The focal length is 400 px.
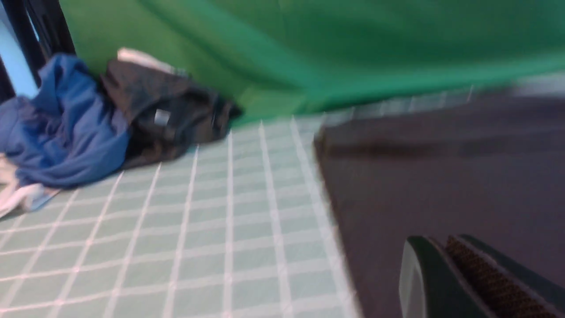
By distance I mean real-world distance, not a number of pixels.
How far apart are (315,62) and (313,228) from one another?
1.122ft

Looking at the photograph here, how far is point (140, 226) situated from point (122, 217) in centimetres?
3.3

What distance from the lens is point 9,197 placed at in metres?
0.47

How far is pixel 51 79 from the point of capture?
508mm

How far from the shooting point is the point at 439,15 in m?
0.63

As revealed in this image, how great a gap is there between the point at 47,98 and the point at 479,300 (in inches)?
21.91

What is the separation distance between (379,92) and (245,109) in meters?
0.22

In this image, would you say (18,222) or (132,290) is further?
(18,222)

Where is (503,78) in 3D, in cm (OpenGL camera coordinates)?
(36.7, 14.3, -66.9)

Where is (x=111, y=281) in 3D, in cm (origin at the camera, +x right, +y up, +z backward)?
(-15.4, -10.5, -35.9)

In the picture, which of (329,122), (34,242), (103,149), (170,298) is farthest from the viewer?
(329,122)

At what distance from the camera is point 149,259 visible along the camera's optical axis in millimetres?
380

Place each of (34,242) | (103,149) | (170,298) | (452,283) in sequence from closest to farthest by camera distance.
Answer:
(452,283) < (170,298) < (34,242) < (103,149)

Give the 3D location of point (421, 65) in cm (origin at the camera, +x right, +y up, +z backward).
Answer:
(23.0, 16.4, -66.8)

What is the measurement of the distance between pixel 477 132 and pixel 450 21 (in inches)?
8.25

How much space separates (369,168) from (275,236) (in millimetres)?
150

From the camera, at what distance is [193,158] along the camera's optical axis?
0.55 m

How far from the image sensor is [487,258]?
96 mm

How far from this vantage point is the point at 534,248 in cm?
34.8

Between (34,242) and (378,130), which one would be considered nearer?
(34,242)

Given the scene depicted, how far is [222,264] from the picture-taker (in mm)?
367

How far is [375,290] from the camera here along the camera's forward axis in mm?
323

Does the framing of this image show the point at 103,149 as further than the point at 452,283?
Yes
